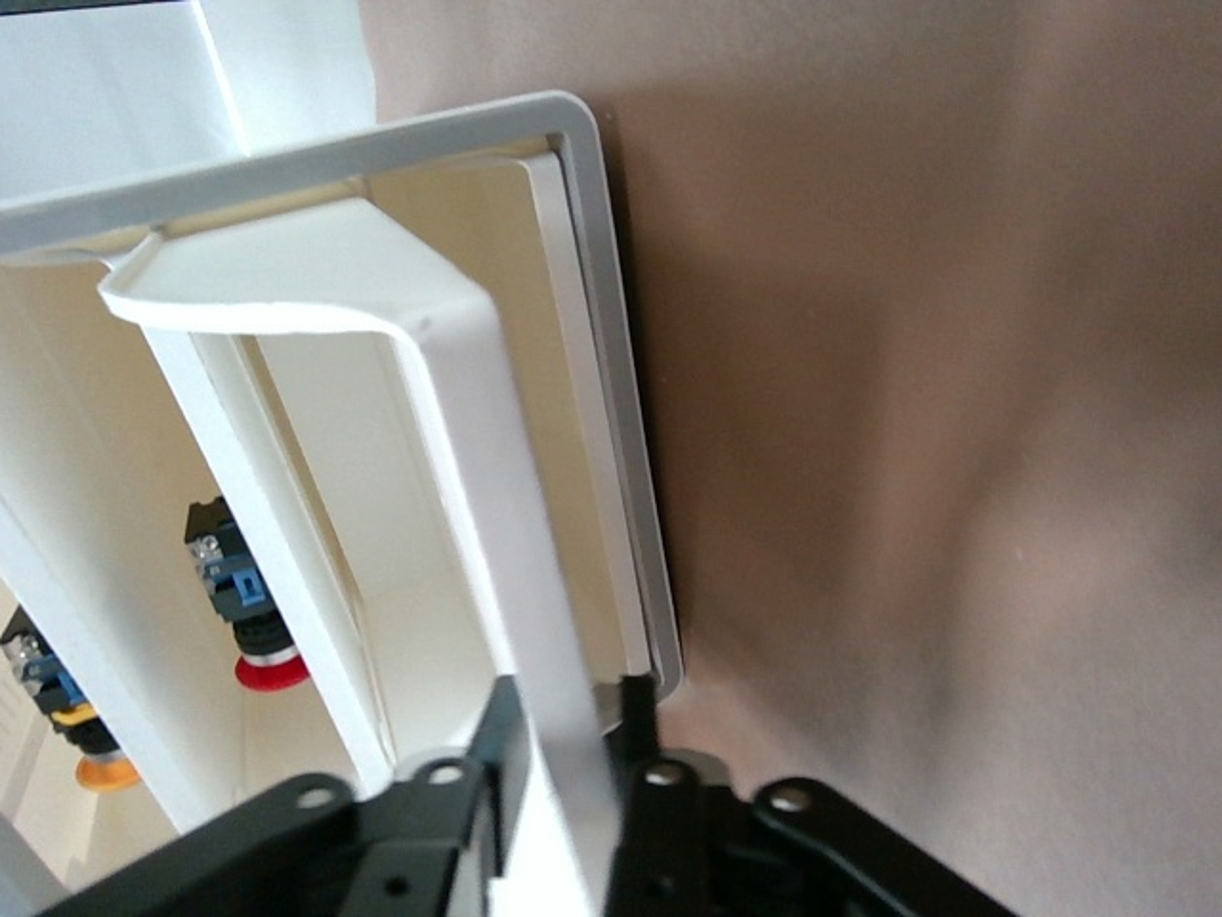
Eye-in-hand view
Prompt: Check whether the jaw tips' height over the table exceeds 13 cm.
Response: No.

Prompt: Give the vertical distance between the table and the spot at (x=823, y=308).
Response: 0.0 cm.

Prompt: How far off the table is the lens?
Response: 12.1 cm.

